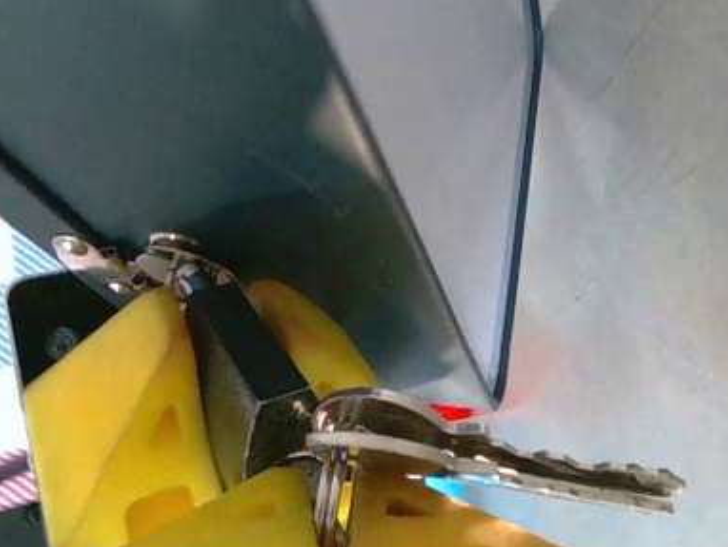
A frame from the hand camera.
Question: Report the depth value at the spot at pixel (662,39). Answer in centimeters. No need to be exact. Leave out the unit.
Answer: 18

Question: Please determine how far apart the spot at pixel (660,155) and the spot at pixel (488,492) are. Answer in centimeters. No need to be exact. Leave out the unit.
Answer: 25

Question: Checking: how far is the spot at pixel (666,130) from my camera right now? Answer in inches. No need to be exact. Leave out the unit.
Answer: 7

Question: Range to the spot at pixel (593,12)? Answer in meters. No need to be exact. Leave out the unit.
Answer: 0.20

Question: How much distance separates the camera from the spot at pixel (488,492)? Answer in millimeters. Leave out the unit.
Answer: 391

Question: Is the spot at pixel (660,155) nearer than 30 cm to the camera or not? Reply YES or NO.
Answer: YES

